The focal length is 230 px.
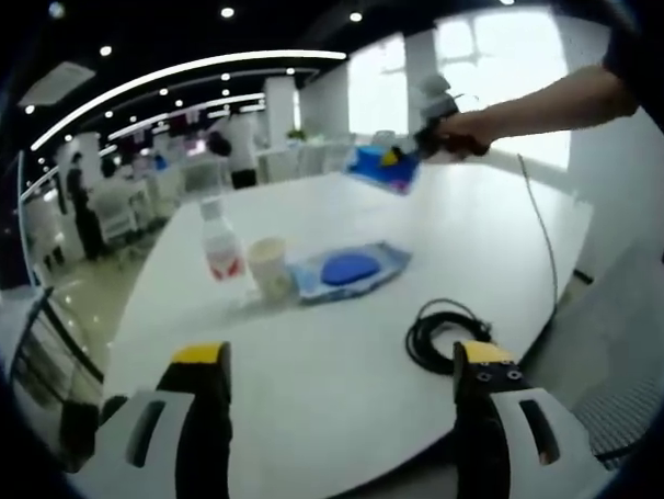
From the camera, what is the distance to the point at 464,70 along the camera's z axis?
182.7 centimetres

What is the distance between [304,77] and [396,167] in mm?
6741

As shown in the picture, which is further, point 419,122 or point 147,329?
point 419,122

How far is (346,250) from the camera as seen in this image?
1.535 ft

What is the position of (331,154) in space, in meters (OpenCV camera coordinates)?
(-0.011, -1.102, 2.538)

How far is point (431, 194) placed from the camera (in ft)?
2.771

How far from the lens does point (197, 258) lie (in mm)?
498

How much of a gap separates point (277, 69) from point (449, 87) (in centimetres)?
557.8

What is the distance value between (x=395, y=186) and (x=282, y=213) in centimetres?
43.5

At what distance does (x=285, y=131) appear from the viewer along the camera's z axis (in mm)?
5174

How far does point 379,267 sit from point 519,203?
85.3 centimetres

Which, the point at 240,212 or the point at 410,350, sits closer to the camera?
the point at 410,350

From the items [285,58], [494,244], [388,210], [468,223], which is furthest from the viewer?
[285,58]

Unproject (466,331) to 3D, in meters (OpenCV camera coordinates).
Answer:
(0.189, 0.117, 0.275)

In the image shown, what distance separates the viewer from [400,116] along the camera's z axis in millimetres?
3109

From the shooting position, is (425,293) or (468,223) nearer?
(425,293)

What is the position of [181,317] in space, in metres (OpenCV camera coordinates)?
(-0.259, 0.116, 0.326)

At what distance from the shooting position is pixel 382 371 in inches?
9.58

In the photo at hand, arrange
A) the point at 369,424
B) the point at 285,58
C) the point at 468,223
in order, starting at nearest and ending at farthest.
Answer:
the point at 369,424 < the point at 468,223 < the point at 285,58

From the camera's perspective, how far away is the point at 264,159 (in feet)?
9.690

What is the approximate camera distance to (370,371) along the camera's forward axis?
245mm

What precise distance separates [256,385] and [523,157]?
267.9 centimetres

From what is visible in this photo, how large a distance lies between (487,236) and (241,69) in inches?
220.24
